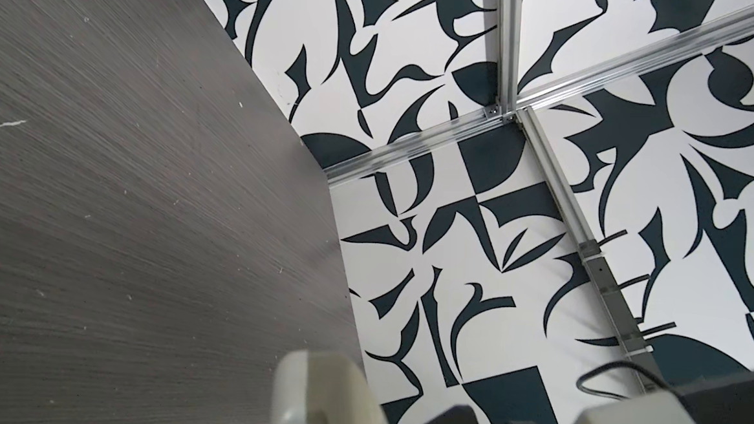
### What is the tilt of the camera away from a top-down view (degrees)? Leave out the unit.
83

